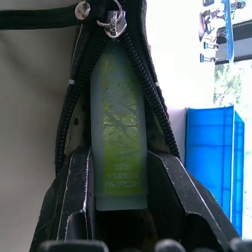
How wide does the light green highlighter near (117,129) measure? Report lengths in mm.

23 millimeters

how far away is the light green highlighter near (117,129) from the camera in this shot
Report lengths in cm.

9 centimeters

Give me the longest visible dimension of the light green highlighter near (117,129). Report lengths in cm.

7 centimeters

